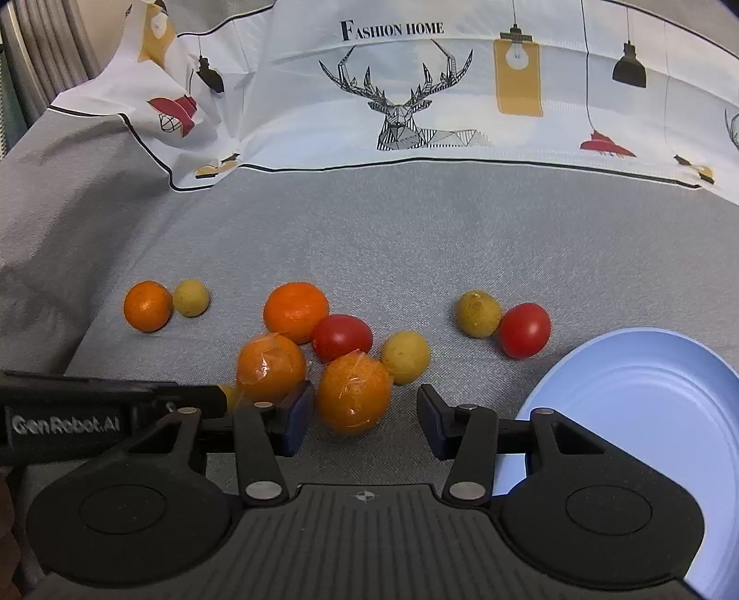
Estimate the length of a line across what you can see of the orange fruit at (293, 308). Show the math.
Physical span ≈ 3.5 cm
Opposite edges: (268, 296), (320, 321)
Span in pixels = √((320 - 268)² + (321 - 296)²) = 58 px
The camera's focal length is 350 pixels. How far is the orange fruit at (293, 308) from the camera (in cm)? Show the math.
Distance from the camera = focal length · physical span / span in pixels = 350 · 3.5 / 58 = 21.1 cm
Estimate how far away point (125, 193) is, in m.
0.28
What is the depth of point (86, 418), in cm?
6.9
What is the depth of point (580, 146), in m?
0.31
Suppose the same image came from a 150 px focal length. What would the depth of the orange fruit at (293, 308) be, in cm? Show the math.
Distance from the camera = focal length · physical span / span in pixels = 150 · 3.5 / 58 = 9.1 cm
